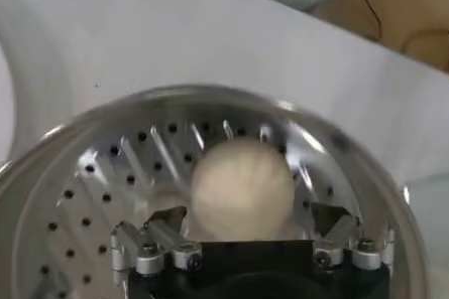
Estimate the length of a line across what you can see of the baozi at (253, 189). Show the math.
True size ≈ 7.8 cm
Opposite edges: (191, 189), (295, 189)
Apparent size = 295 - 191 = 104 px
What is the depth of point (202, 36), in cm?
38.0
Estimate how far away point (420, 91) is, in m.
0.425
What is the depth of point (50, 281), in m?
0.257
